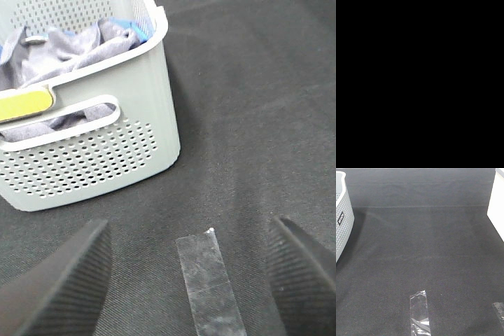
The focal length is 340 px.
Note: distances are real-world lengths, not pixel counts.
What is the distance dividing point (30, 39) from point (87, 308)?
54.2 cm

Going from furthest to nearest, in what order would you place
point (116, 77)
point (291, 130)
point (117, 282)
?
1. point (291, 130)
2. point (117, 282)
3. point (116, 77)

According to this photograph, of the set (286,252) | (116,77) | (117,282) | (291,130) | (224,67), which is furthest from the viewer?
(224,67)

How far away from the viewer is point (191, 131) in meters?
0.491

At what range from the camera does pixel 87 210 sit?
0.438 m

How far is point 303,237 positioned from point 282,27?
60.5 cm

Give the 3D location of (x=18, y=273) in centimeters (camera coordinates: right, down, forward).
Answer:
(-16.5, 11.7, 40.3)

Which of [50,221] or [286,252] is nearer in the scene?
[286,252]

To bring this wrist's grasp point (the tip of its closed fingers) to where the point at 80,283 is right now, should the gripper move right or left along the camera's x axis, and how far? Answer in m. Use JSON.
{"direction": "left", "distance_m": 0.029}

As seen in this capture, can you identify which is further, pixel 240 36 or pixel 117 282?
pixel 240 36

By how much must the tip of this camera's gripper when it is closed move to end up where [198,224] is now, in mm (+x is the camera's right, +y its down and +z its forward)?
(28, 39, 279)

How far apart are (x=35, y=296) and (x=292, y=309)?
0.224ft

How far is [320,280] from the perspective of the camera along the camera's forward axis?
0.080m

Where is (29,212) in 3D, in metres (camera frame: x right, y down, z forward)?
(-0.173, 0.056, 0.452)

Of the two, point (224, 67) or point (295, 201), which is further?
point (224, 67)

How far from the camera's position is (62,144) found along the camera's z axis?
360mm

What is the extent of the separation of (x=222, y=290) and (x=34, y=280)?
0.300 meters

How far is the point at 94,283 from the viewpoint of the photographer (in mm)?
105

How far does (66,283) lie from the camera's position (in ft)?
0.272

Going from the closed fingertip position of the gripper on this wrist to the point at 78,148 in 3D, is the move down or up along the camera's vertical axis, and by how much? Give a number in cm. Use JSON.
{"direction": "up", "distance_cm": 4.7}

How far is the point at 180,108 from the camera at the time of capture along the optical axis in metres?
0.525

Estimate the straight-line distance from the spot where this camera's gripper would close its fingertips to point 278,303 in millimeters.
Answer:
35

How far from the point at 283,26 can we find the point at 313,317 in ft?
2.064

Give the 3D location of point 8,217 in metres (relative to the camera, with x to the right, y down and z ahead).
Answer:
(-0.199, 0.061, 0.453)

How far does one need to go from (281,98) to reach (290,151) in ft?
0.335

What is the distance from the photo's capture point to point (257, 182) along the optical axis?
0.421 meters

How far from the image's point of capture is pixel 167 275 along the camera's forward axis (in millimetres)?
372
